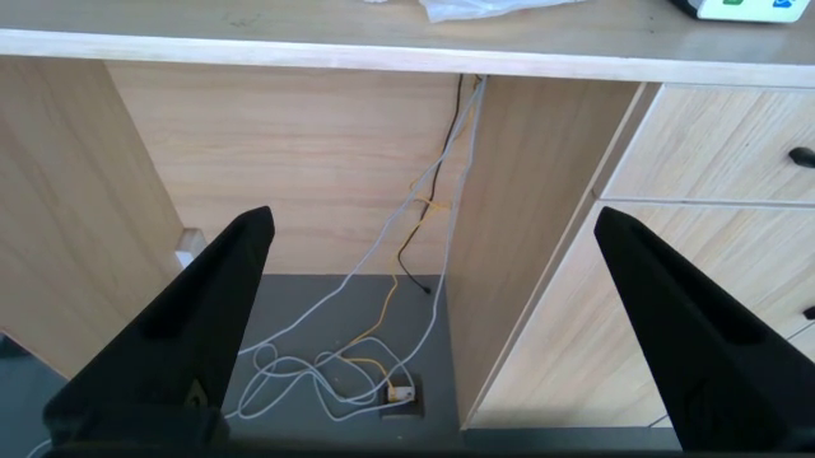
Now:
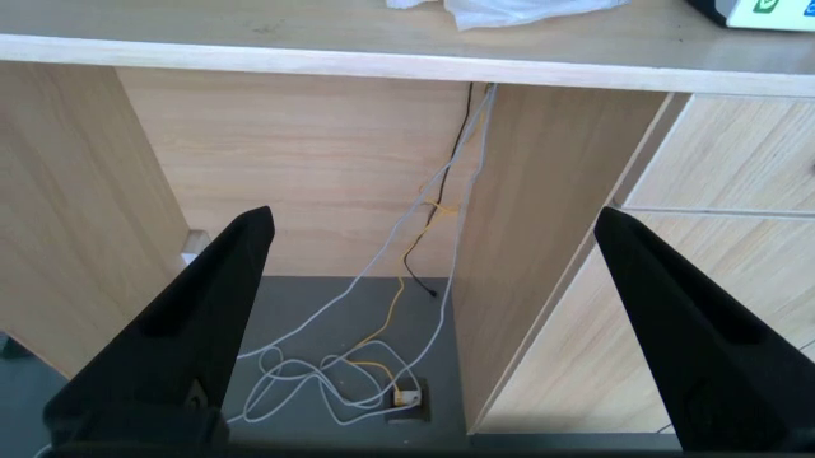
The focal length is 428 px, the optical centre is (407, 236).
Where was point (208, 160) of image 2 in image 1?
[200, 159]
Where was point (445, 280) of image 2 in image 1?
[437, 277]
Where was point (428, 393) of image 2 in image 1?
[422, 389]
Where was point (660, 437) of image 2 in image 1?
[652, 431]
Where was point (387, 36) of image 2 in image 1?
[363, 28]
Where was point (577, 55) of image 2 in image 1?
[549, 46]
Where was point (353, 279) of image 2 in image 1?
[345, 276]
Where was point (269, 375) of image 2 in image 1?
[263, 372]
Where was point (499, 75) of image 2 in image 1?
[472, 66]
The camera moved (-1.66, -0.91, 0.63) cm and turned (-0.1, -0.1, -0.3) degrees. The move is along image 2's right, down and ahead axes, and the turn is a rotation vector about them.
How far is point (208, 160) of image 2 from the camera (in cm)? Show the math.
Match in image 1: (200, 159)
Lens distortion: small
Corrected for the turn = (200, 159) rotated by (0.1, 0.1, 0.3) degrees = (201, 157)
Shift in x = 201 - 208 = -7 px, too small to triangulate
Depth ≈ 96.6 cm
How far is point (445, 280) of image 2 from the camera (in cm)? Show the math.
Match in image 1: (437, 277)
Lens distortion: small
Corrected for the turn = (437, 277) rotated by (0.1, 0.1, 0.3) degrees = (438, 276)
Shift in x = 438 - 445 = -7 px, too small to triangulate
Depth ≈ 128.1 cm
